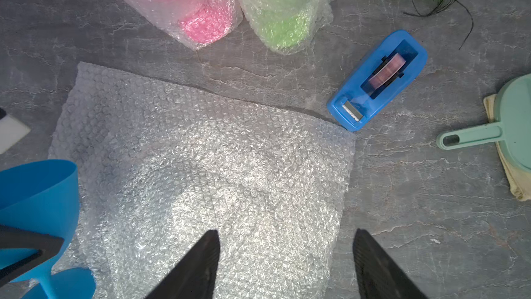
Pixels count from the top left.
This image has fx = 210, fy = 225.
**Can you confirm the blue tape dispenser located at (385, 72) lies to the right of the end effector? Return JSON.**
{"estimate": true}

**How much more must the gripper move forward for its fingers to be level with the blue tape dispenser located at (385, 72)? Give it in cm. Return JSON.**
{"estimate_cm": 16.8}

